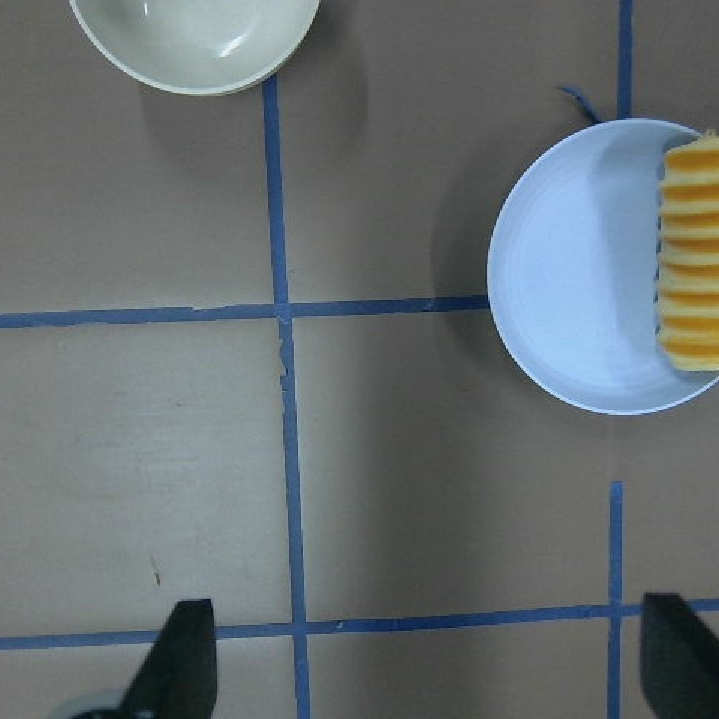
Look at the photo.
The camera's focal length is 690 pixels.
[INFO] Up or down in image to aim the jaws at the cream-white round bowl at (180, 45): up
[INFO] depth of the cream-white round bowl at (180, 45): 45.7 centimeters
[INFO] the cream-white round bowl at (180, 45) horizontal side vs hand: left
